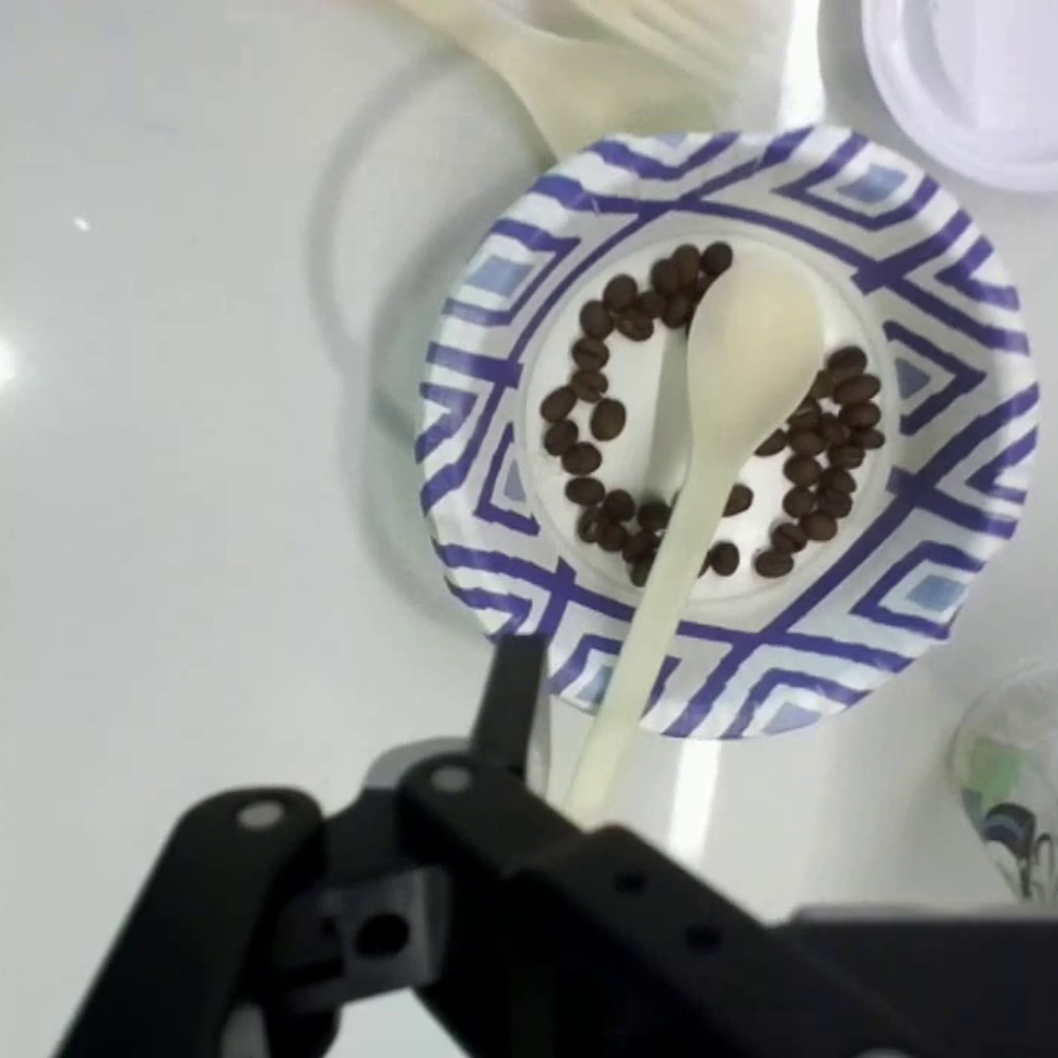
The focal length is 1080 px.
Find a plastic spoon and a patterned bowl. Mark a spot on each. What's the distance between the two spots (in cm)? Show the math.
Plastic spoon: at (754, 353), depth ~ 28.2 cm
Patterned bowl: at (793, 643), depth ~ 29.0 cm
Offset in the image plane ~ 7.8 cm
Depth offset = 29.0 - 28.2 = 0.8 cm
Straight-line distance = sqrt(offset in the image plane**2 + depth offset**2) = sqrt(7.8**2 + 0.8**2) = 7.8 cm
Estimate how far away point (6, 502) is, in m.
0.272
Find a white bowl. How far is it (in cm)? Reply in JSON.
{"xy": [1035, 89], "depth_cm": 27.3}
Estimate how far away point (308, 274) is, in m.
0.268
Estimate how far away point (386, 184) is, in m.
0.266
